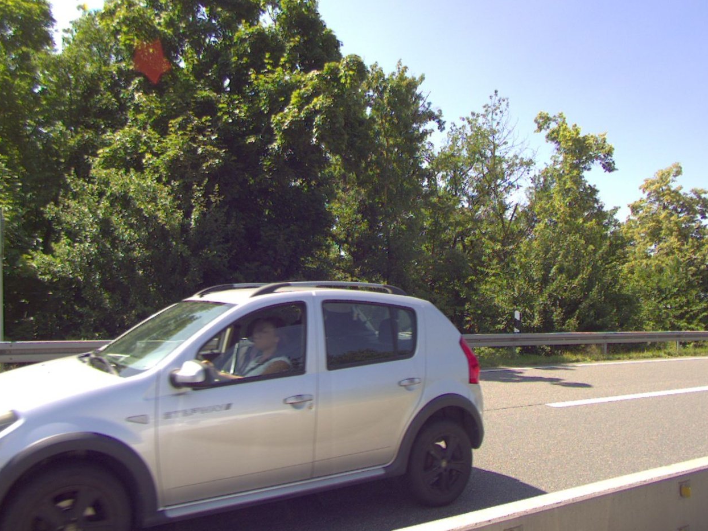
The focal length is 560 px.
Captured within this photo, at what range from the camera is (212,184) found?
572 inches

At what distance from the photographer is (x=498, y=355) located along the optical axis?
4.59m

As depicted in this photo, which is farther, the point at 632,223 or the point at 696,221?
the point at 632,223

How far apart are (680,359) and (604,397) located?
27.3 feet

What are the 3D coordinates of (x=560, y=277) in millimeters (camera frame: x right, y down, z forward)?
(7483, 462, 21416)

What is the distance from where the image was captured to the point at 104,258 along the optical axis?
1258 cm

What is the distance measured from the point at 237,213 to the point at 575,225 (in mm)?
16095

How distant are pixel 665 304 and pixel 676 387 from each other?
20.5m

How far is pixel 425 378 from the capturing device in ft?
13.4

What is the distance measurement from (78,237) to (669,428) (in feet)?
44.3

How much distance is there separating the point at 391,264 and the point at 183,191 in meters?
6.73

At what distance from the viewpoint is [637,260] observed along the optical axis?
3178 centimetres

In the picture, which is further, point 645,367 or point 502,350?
point 645,367

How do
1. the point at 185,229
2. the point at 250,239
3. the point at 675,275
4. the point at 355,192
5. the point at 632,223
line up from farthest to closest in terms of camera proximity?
the point at 632,223
the point at 675,275
the point at 355,192
the point at 250,239
the point at 185,229

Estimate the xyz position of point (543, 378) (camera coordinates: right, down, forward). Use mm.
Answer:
(1585, 924, 4871)

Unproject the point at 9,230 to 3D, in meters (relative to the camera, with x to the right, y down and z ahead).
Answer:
(-8.50, -0.86, 13.13)

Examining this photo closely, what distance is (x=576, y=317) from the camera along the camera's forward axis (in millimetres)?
21122

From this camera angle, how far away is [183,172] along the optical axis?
13376mm

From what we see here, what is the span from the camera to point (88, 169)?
14168 millimetres

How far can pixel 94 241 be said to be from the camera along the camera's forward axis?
13632 millimetres

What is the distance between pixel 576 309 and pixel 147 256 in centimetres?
1505

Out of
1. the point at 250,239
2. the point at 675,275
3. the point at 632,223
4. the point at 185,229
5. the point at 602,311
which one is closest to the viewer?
the point at 185,229
